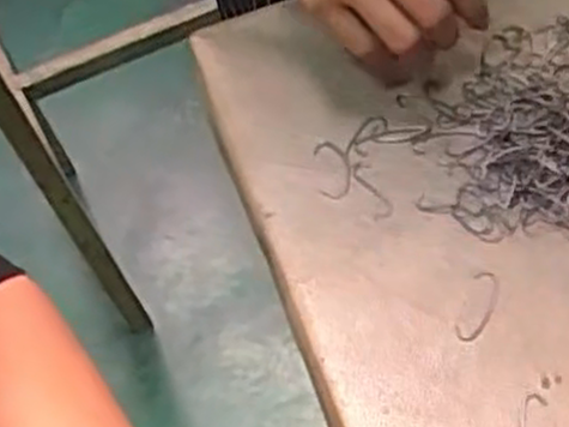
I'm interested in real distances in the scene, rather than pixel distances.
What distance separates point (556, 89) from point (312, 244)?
0.511 feet

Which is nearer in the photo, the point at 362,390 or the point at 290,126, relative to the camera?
the point at 362,390

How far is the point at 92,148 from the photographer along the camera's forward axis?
177.5 centimetres

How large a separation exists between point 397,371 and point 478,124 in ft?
0.49

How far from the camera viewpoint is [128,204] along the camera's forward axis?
1.71 m

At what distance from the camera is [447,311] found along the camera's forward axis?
16.23 inches

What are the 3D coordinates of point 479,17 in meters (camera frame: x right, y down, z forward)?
(0.102, -0.103, 0.478)

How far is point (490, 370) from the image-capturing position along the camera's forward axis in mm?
390

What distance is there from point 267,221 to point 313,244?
30mm

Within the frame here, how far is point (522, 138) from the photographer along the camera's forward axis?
1.501 feet

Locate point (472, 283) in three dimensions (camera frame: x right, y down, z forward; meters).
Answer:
(0.087, 0.032, 0.421)

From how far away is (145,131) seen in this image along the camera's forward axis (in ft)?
5.94

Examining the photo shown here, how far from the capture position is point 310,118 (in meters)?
0.51

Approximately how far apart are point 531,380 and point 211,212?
129.4 cm

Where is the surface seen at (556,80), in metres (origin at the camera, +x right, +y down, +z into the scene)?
(0.147, -0.072, 0.489)

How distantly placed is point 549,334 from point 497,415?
0.144 feet

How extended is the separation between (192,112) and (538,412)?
1495 mm

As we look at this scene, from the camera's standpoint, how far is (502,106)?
1.580 ft

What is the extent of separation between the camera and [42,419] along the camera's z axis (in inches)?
11.78
